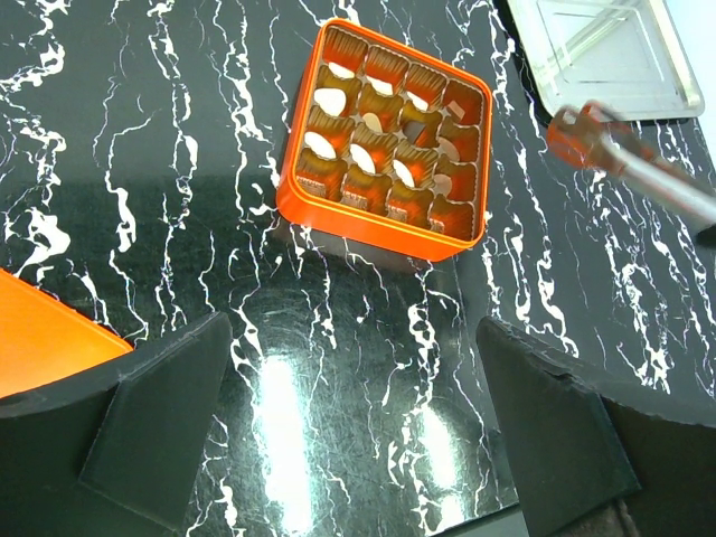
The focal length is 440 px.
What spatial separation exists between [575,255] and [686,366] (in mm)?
210

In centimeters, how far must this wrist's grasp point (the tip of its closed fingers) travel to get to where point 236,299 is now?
23.6

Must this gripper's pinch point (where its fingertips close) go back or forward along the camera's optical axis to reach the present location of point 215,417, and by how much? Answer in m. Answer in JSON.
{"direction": "forward", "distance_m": 0.188}

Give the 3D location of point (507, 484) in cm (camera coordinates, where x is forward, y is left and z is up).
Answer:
(41.6, -14.2, -20.4)

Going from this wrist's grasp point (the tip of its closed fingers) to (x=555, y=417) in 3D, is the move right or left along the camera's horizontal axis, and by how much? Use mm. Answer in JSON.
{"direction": "right", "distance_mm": 46}

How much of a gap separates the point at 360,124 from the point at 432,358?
8.95 inches

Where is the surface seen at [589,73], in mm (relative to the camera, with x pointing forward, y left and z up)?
(601, -319, 278)

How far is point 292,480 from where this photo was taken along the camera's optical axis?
347mm

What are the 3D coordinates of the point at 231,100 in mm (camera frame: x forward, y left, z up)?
(399, 118, 159)

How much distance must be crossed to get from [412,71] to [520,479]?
403mm

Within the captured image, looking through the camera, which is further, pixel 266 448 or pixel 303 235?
pixel 303 235

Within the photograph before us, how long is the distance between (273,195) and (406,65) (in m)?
0.18

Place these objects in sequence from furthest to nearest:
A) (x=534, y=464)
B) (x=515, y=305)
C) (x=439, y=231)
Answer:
(x=515, y=305), (x=439, y=231), (x=534, y=464)

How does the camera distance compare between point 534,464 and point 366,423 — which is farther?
point 366,423

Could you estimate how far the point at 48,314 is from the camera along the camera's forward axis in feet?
1.00

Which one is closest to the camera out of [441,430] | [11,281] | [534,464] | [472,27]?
[534,464]

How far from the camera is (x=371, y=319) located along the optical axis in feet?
1.32

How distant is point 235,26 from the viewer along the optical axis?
1.371ft

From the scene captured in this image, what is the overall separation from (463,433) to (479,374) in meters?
0.06

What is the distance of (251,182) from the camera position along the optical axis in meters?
0.39

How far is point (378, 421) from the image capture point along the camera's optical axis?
384 millimetres

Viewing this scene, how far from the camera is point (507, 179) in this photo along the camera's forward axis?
0.50 m

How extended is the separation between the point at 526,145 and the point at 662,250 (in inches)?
9.59

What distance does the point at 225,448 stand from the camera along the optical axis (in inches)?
13.16

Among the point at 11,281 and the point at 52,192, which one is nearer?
the point at 11,281

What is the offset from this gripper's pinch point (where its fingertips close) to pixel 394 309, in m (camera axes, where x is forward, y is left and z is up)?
(0.264, -0.035, -0.015)

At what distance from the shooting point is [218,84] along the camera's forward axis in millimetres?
398
